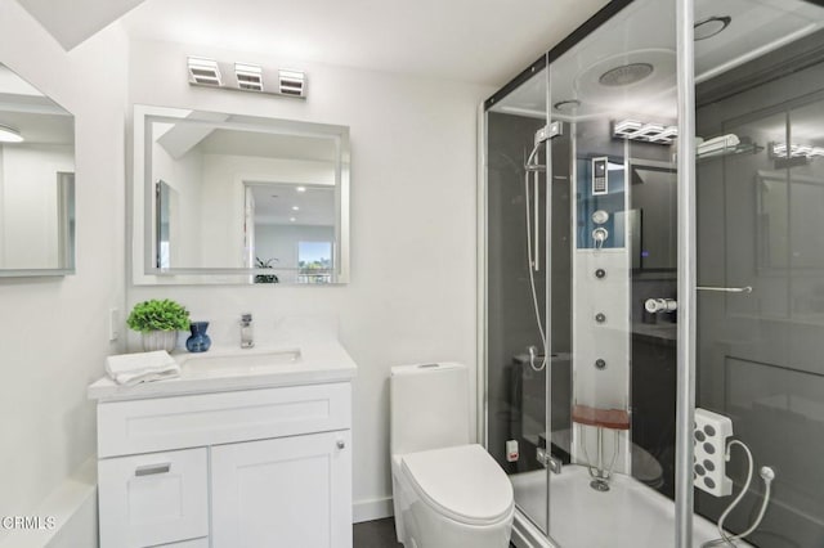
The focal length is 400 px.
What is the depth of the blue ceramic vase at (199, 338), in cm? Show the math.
Opposite edges: (198, 321), (198, 352)
Physical size ≈ 14.6 cm
Apparent size = 352 - 321 = 31 px
Depth = focal length × physical size / apparent size = 400 × 14.6 / 31 = 188.4 cm
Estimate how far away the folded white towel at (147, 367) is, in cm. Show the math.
Opposite edges: (106, 372), (178, 363)
Physical size ≈ 25.4 cm
Apparent size = √((178 - 106)² + (372 - 363)²) = 73 px
Depth = focal length × physical size / apparent size = 400 × 25.4 / 73 = 139.2 cm
